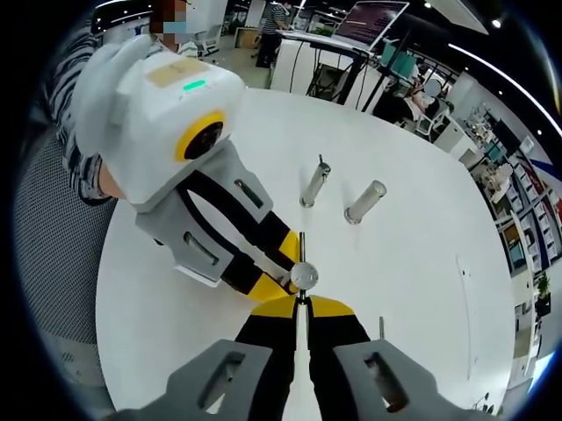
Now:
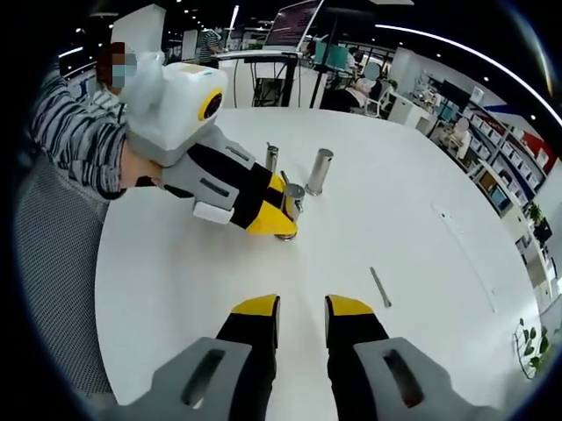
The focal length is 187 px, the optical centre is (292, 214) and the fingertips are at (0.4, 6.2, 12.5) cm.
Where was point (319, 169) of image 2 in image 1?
[366, 199]
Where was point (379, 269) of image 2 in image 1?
[387, 319]
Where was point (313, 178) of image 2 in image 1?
[357, 206]
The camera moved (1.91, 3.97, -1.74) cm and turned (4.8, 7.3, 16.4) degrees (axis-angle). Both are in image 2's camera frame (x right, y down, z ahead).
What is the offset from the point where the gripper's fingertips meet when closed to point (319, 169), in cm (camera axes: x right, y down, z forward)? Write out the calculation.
Same point in image 1: (366, 199)
Lens distortion: small
Corrected for the turn = (366, 199) rotated by (-4.8, -7.3, -16.4) degrees = (335, 199)
Shift in y = 199 − 169 = 30 px
Pixels from centre = 199 − 214 = -15 px
Depth = (focal length × move down − pixels from centre × move ahead) ÷ shift = (187 × 3.97 − (-15) × (-1.74)) ÷ 30 = (742.39 − 26.1) ÷ 30 = 716.29 ÷ 30 = 23.9 cm
Right of the camera ≈ 3.5 cm
Down from the camera ≈ -6.0 cm
Offset = (right, down, depth) − fingertips = (3.5, -6.0, 23.9) − (0.4, 6.2, 12.5) = (3.1, -12.2, 11.4) cm
Between the fingers? no
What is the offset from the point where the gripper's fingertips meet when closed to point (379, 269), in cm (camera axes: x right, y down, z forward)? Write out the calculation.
Same point in image 1: (387, 319)
Lens distortion: too large to triangulate
Depth by eye ≈ 19.7 cm
Right of the camera ≈ 10.3 cm
Down from the camera ≈ 6.5 cm
Offset = (right, down, depth) − fingertips = (10.3, 6.5, 19.7) − (0.4, 6.2, 12.5) = (9.9, 0.3, 7.2) cm
Between the fingers? no
